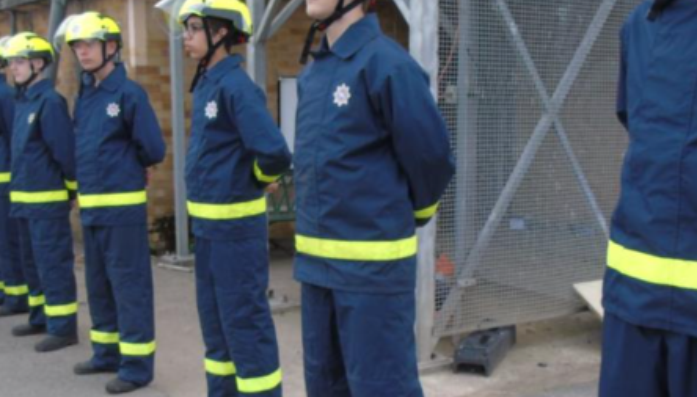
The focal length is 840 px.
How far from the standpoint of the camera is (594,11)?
5.54 m

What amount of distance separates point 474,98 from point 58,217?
2.84 metres

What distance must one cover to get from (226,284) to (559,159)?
2.62 meters

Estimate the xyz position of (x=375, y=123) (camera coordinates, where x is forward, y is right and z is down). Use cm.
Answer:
(297, 10, -27)

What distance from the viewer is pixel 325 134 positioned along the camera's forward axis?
3005 millimetres

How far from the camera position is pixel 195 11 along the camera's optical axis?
4.06 metres

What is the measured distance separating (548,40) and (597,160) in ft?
3.04

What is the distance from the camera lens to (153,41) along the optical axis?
8.46 meters

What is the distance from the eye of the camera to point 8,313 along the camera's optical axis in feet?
22.2

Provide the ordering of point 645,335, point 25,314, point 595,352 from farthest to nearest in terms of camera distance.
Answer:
point 25,314
point 595,352
point 645,335

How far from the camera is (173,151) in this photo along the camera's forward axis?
8.44m

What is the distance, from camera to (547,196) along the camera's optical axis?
18.1ft

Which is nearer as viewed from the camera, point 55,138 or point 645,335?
point 645,335

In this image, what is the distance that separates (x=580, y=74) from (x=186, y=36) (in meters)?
2.74

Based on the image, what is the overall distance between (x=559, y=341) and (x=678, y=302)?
389cm

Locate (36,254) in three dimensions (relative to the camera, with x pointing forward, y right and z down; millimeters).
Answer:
(5658, -2078, 376)

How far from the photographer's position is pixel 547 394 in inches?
187

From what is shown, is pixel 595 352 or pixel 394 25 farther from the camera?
pixel 394 25

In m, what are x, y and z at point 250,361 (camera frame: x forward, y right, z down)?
(3.89, -0.45, 0.75)

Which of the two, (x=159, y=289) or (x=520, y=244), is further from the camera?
(x=159, y=289)

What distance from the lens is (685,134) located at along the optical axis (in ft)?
6.84

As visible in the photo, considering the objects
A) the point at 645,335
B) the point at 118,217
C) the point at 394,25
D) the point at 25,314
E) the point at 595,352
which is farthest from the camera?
the point at 394,25

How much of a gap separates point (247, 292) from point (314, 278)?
90cm
